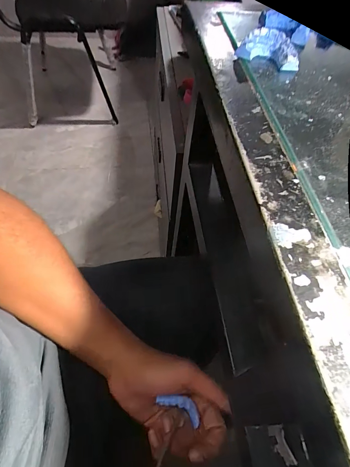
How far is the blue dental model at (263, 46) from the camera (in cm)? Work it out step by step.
Opposite edges: (235, 50), (298, 69)
Physical size ~ 5.7 cm
Apparent size = sqrt((298 - 235)**2 + (69 - 50)**2) = 66 px
Focal length ~ 290 px
Distance from the camera = focal length * physical size / apparent size = 290 * 5.7 / 66 = 25.0 cm
